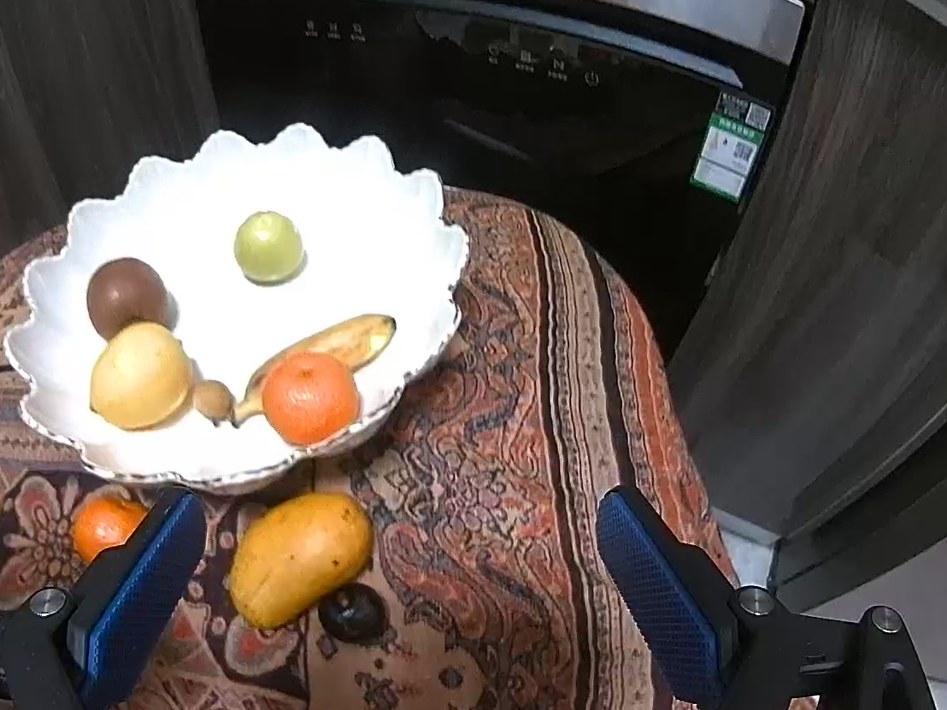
Prompt: Which has less clearance from the photo's top edge, the green apple or the dark fruit located at (351, 612)?
Response: The green apple.

Prompt: Pushing it away from the image centre, which direction does the green apple go: left or right?
Response: Left.

Prompt: Sliding a ruler held flat across the picture from its top edge downward, which of the green apple or the dark fruit located at (351, 612) does the ruler reach first?
Response: The green apple.

Prompt: If a lamp at the camera lit two equally pale objects, which would get more light, the green apple or the dark fruit located at (351, 612)?
Response: The dark fruit.

